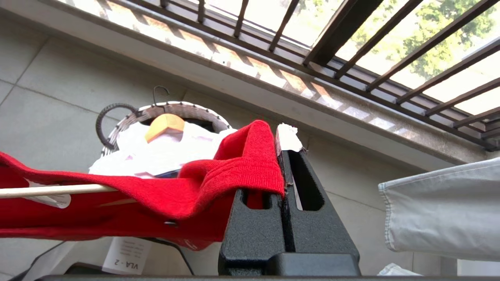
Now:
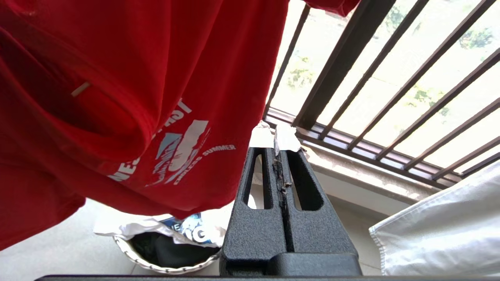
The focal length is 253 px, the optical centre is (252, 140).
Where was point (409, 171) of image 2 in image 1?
[430, 117]
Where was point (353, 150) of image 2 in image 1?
[372, 91]
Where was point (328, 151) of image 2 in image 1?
[344, 91]
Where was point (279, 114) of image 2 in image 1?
[292, 44]
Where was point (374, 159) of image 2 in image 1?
[394, 103]
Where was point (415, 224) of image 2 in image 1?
[433, 191]
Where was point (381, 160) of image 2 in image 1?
[402, 104]
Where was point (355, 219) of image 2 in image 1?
[361, 161]
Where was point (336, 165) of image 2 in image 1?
[350, 107]
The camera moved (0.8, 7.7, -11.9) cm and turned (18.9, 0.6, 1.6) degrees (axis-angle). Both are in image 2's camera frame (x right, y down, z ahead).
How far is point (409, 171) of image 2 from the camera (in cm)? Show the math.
In image 1: (430, 117)
Lens distortion: small
Without the rotation = (430, 117) rotated by (-18.9, -0.6, -1.6) degrees = (430, 196)
Parallax in y = 196 − 171 = 25 px
Pixels from centre = 196 − 140 = 56 px
Depth = (focal length × move down − pixels from centre × move ahead) ÷ parallax = (253 × 7.7 − 56 × (-11.9)) ÷ 25 = (1948.1 − (-666.4)) ÷ 25 = 2614.5 ÷ 25 = 104.6 cm
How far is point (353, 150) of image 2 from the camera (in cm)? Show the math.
In image 1: (372, 91)
Lens distortion: small
Without the rotation = (372, 91) rotated by (-18.9, -0.6, -1.6) degrees = (367, 172)
Parallax in y = 172 − 150 = 22 px
Pixels from centre = 172 − 140 = 32 px
Depth = (focal length × move down − pixels from centre × move ahead) ÷ parallax = (253 × 7.7 − 32 × (-11.9)) ÷ 22 = (1948.1 − (-380.8)) ÷ 22 = 2328.9 ÷ 22 = 105.9 cm
